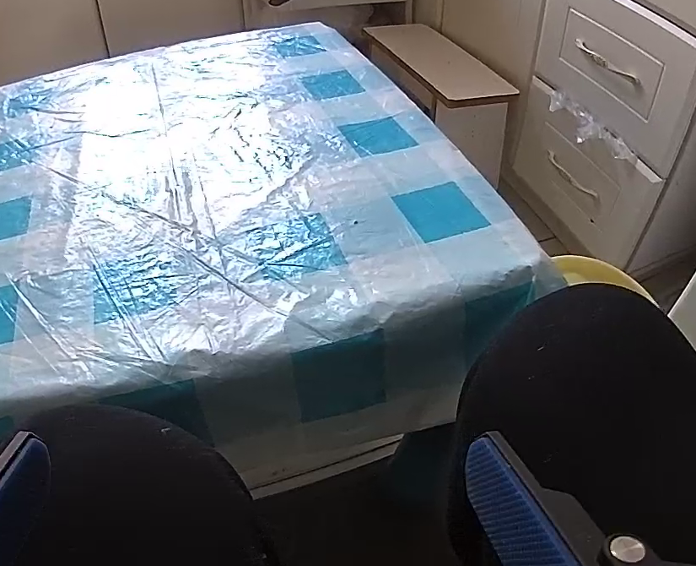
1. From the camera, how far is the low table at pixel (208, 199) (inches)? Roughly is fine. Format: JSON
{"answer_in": 15}
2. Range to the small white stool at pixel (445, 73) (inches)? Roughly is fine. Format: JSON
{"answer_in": 37}
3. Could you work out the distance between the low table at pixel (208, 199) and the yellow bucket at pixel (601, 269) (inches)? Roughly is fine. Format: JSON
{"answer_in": 19}
